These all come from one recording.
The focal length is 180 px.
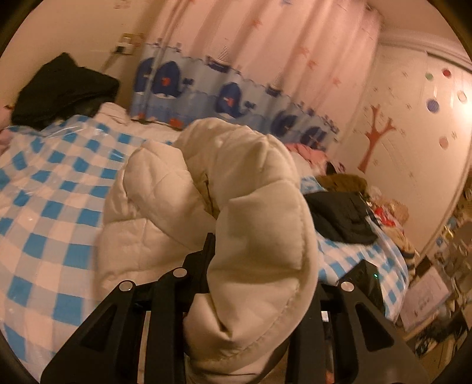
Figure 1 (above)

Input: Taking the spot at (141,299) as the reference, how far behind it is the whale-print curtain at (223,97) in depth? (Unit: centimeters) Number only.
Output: 91.4
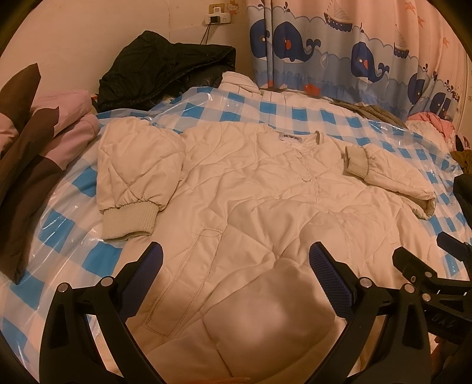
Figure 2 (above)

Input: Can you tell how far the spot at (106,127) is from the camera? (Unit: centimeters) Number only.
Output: 31.0
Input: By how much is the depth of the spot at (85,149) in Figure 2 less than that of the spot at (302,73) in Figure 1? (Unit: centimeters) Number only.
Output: 73.5
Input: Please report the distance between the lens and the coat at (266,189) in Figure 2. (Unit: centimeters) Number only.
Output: 29.6
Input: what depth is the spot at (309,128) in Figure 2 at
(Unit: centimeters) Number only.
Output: 53.6
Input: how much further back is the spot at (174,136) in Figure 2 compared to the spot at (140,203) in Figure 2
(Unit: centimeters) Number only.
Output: 12.1
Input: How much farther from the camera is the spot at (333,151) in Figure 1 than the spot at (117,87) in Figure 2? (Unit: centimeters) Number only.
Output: 112.6
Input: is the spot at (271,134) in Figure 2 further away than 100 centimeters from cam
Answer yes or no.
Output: no
